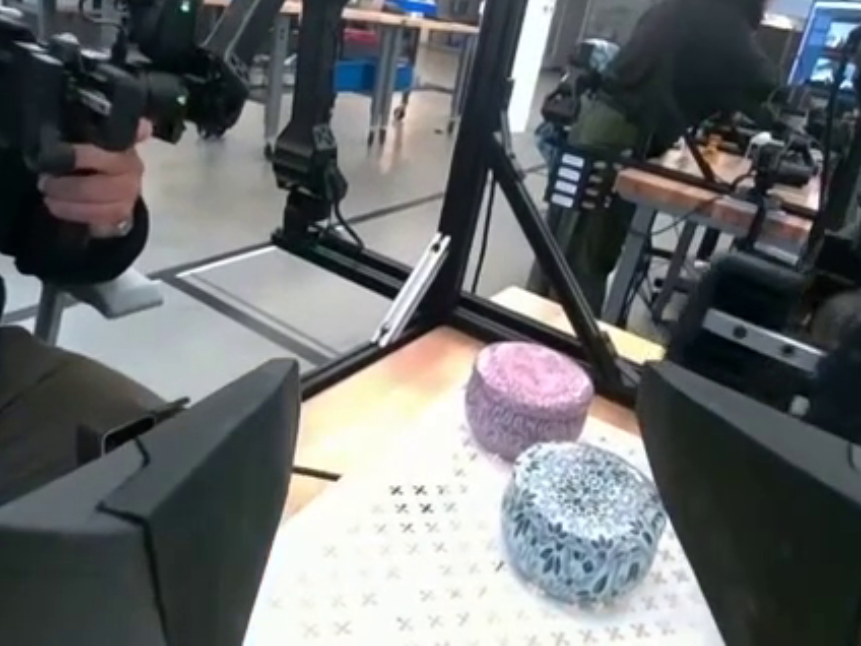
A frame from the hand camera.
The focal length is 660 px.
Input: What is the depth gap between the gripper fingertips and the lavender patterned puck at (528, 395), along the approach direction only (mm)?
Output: 179 mm
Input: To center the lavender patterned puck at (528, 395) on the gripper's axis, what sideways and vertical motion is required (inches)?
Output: 1.7 in to the right, 4.3 in down
